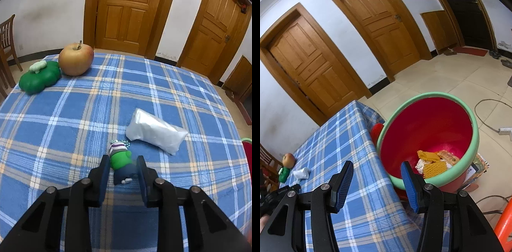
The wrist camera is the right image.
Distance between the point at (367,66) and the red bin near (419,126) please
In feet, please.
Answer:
5.0
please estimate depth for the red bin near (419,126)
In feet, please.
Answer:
1.2
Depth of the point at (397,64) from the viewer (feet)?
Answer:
6.4
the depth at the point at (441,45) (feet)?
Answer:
5.8
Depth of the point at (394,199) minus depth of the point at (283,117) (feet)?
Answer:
-4.1
